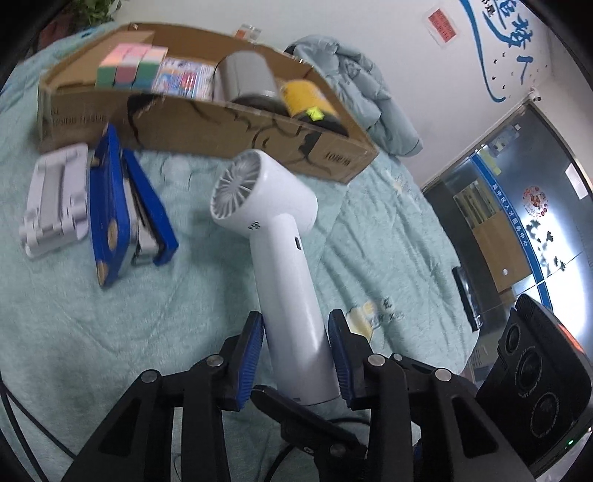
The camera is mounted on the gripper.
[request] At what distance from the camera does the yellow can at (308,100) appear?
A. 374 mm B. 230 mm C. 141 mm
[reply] B
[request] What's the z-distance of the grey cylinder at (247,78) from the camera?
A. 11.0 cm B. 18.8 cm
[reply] B
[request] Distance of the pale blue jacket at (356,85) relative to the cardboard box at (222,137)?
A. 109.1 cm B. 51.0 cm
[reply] B
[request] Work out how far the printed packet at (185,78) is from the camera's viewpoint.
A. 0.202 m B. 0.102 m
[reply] A
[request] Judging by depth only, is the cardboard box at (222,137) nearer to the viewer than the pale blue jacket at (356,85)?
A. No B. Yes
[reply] B
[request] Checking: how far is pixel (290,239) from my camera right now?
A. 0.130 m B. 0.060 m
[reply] A
